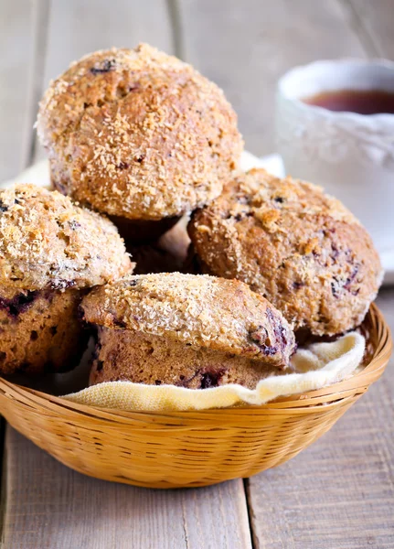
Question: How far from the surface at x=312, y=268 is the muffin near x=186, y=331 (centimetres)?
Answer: approximately 7.6 cm

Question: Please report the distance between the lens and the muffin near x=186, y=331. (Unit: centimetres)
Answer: approximately 35.9 cm

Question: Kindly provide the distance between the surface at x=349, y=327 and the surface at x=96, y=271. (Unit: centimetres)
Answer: approximately 11.1 cm

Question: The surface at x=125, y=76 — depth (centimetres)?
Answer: approximately 42.0 cm

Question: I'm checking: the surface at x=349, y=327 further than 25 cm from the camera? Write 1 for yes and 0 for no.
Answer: 1

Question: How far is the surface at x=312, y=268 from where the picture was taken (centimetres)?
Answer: approximately 41.0 cm

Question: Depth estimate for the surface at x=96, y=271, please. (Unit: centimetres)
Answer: approximately 38.2 cm

